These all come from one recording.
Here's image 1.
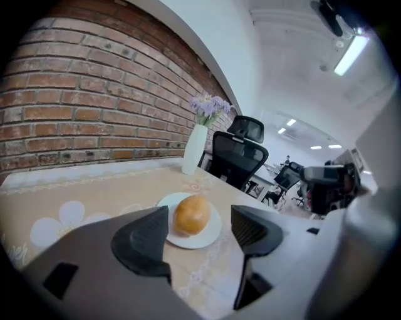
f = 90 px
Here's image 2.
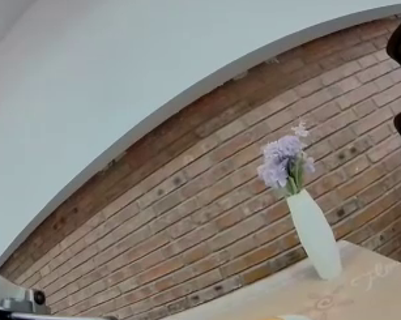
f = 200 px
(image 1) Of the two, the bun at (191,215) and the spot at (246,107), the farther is the spot at (246,107).
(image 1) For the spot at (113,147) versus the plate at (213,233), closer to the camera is the plate at (213,233).
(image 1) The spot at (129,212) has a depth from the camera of 15.7 cm.
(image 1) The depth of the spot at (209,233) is 16.9 cm.
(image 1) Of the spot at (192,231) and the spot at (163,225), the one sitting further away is the spot at (192,231).
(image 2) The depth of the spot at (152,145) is 86.4 cm.
